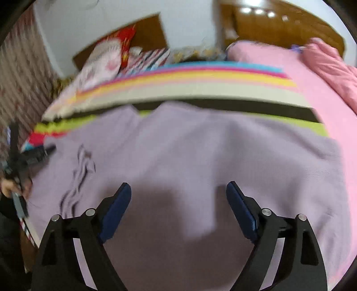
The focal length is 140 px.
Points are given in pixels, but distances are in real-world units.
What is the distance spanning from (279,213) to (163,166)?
0.417ft

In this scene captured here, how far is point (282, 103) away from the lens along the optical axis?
0.201 meters

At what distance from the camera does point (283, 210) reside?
9.0 centimetres

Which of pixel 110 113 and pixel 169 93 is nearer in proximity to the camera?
pixel 110 113

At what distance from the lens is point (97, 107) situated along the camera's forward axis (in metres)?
0.303

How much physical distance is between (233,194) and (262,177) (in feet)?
0.144

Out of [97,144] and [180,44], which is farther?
[180,44]

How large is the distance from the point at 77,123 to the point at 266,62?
89.6 centimetres

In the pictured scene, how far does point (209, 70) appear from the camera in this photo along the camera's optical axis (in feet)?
1.003

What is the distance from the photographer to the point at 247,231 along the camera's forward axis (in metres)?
0.063

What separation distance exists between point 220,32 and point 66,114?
149.1 cm

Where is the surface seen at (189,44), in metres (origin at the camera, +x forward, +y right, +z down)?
(1.190, 0.095, -1.112)

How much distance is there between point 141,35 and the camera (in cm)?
110.6

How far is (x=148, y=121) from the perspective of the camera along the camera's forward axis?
182mm

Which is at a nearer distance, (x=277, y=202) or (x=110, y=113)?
(x=277, y=202)

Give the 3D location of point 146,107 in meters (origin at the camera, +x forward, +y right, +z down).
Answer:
(0.246, -0.064, -0.075)

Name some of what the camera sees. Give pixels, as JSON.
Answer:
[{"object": "dark drawstring", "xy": [78, 179]}, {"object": "pants", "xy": [201, 152]}]

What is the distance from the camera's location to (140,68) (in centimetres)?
96.4
